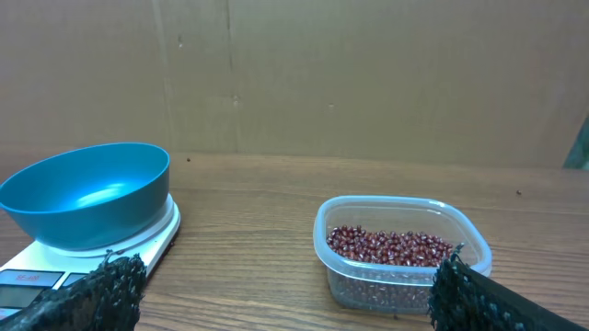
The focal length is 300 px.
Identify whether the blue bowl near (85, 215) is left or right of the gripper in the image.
Left.
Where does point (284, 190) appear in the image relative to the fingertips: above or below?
Above.
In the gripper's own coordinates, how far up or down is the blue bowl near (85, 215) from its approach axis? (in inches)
3.5 inches down.
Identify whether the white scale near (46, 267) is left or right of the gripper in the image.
Left.
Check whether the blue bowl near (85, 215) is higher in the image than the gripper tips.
Yes.
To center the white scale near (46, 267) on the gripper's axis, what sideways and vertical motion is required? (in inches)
10.3 inches to the left, 6.2 inches down.
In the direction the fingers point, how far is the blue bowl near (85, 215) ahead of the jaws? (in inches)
About 6.4 inches.
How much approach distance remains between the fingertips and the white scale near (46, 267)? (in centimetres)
About 16.6 centimetres.
